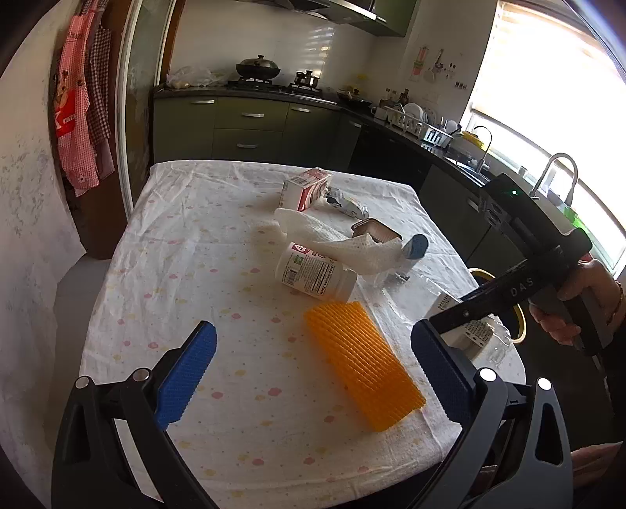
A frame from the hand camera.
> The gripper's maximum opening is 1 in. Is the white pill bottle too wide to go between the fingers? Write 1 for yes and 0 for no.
1
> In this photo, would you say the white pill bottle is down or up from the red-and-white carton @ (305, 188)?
down
